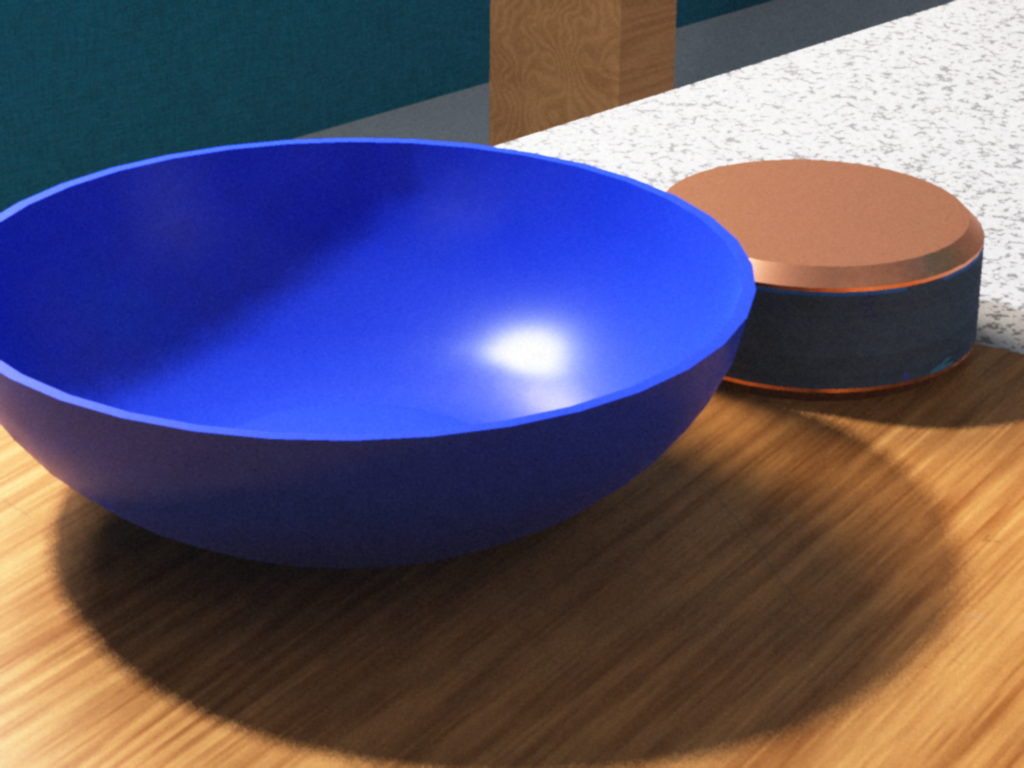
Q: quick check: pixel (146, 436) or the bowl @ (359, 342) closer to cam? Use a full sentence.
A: Of pixel (146, 436) and the bowl @ (359, 342), the camera is closer to pixel (146, 436).
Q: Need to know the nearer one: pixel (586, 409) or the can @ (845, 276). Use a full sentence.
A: In this photo, of pixel (586, 409) and the can @ (845, 276), the one closer to the camera is pixel (586, 409).
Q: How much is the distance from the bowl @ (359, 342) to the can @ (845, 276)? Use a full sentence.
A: The actual distance between the bowl @ (359, 342) and the can @ (845, 276) is close to 0.118 m.
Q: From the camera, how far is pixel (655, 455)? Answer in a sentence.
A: The distance from the camera to pixel (655, 455) comes out to 0.573 m.
